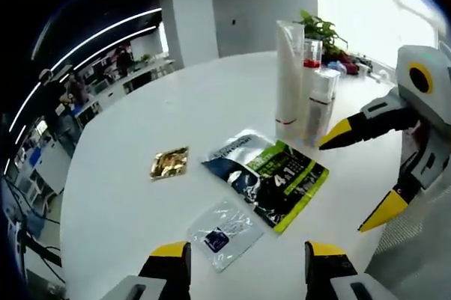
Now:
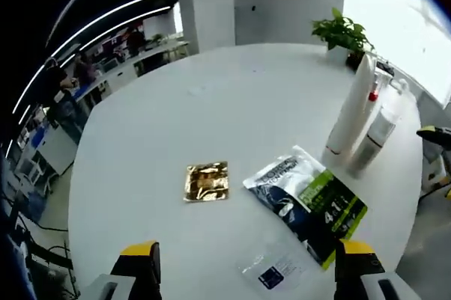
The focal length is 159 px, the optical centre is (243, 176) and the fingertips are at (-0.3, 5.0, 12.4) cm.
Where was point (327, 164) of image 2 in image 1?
[280, 137]
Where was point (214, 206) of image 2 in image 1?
[174, 181]
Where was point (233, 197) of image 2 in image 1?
[190, 171]
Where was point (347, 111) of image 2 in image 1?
[282, 79]
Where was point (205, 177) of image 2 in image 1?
[169, 159]
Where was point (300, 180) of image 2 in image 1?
[251, 152]
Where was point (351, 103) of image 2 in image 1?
[282, 71]
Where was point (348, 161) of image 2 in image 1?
[302, 131]
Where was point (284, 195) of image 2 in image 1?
[233, 165]
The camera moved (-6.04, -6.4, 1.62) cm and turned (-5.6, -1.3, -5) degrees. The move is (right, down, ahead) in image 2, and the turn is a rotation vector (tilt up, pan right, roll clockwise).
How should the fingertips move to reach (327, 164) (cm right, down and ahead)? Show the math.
Same point in image 1: (280, 137)
Lens distortion: large, but it mostly cancels out here
Without the rotation = (280, 137) rotated by (5.6, 1.3, 5) degrees = (289, 124)
Shift in y = 124 − 164 = -40 px
Pixels from centre = 124 − 176 = -52 px
Depth = (focal length × move down − pixels from centre × move ahead) / shift = (159 × (-6.4) − (-52) × 1.62) / (-40) = (-1017.6 − (-84.24)) / (-40) = -933.36 / (-40) = 23.3 cm
Right of the camera ≈ 13.6 cm
Down from the camera ≈ -2.0 cm
From the fingertips = (right, down, depth) − fingertips = (13.6, -2.0, 23.3) − (-0.3, 5.0, 12.4) = (13.9, -7.0, 10.9) cm
Would closing now pinch that exact spot? no
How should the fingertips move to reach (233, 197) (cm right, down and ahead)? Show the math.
Same point in image 1: (190, 171)
Lens distortion: small
Without the rotation = (190, 171) rotated by (5.6, 1.3, 5) degrees = (195, 151)
Shift in y = 151 − 197 = -46 px
Pixels from centre = 151 − 176 = -25 px
Depth = (focal length × move down − pixels from centre × move ahead) / shift = (159 × (-6.4) − (-25) × 1.62) / (-46) = (-1017.6 − (-40.5)) / (-46) = -977.1 / (-46) = 21.2 cm
Right of the camera = (x − centre x) × depth / focal length = (233 − 243) × 21.2 / 159 = -1.3 cm
Down from the camera = (y − centre y) × depth / focal length = (197 − 176) × 21.2 / 159 = 2.8 cm
From the fingertips = (right, down, depth) − fingertips = (-1.3, 2.8, 21.2) − (-0.3, 5.0, 12.4) = (-1.0, -2.2, 8.8) cm
Would closing now pinch that exact spot? no
